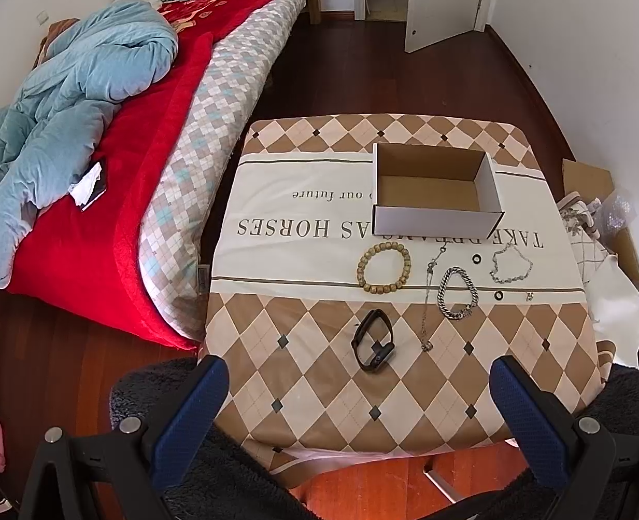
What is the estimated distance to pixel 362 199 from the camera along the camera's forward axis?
1.614ft

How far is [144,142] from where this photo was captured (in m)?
0.553

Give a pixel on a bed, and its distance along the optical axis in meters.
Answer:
(158, 129), 0.570 meters

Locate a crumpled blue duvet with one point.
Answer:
(70,104)

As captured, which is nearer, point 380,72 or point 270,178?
point 270,178

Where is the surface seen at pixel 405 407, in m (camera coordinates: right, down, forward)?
(0.101, 0.180, 0.348)

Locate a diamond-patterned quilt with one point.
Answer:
(210, 145)

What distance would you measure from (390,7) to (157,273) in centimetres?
260.7

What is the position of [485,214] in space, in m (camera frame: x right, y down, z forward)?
(0.220, -0.063, 0.381)

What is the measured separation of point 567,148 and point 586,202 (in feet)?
1.505

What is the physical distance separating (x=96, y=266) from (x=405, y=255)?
533mm

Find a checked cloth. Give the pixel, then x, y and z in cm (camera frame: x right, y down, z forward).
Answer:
(335,388), at (1.6, 15.8, 36.9)

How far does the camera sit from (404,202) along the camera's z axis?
0.479m

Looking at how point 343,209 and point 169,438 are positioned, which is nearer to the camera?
point 169,438

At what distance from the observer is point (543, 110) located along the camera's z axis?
114.5 centimetres

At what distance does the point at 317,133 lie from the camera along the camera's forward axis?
0.572 metres

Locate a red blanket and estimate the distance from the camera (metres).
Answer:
(111, 243), 0.458 metres

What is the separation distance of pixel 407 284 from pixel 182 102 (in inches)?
24.22

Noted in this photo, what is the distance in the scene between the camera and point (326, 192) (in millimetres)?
506

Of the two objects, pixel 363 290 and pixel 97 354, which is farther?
pixel 97 354

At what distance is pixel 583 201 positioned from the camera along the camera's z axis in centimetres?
72.4

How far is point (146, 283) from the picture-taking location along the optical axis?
489 millimetres
